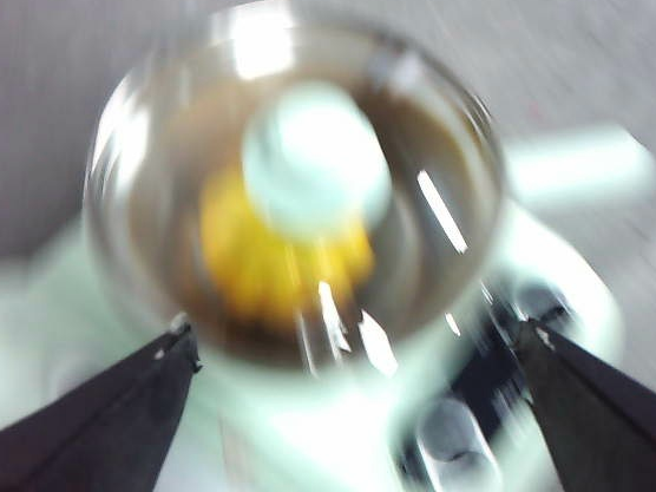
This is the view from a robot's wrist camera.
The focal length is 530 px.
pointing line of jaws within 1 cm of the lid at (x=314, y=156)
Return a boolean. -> False
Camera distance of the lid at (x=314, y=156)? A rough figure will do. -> ~16 cm
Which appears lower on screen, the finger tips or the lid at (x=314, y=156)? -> The finger tips
